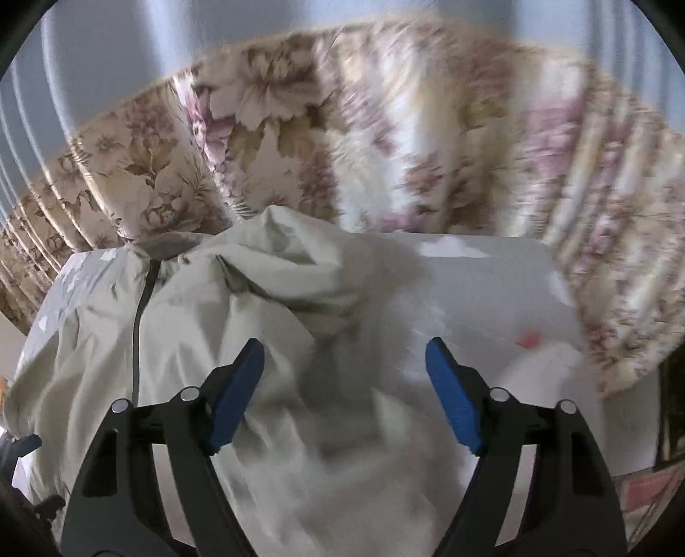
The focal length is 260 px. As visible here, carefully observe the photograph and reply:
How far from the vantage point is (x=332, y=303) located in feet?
0.724

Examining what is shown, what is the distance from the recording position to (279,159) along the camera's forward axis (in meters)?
0.343

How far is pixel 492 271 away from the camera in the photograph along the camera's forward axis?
255mm

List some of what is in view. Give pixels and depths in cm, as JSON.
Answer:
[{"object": "grey table cover", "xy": [492, 300], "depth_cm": 23.2}]

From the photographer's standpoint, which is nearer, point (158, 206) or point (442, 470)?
point (442, 470)

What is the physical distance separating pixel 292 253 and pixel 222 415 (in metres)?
0.168

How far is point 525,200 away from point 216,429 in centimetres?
38.2

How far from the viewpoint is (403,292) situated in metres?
0.252

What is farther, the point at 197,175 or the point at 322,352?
the point at 197,175

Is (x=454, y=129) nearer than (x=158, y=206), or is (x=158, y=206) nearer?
(x=454, y=129)

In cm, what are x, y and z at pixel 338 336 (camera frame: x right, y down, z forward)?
(-0.4, 5.5, 23.0)

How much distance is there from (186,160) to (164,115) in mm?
95

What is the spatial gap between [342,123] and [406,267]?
206 millimetres

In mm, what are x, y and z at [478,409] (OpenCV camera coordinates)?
(40, 40, 64)

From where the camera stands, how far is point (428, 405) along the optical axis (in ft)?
0.589

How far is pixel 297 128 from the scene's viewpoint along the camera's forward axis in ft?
1.075

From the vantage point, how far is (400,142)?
26.7 centimetres

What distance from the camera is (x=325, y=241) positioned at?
210 millimetres
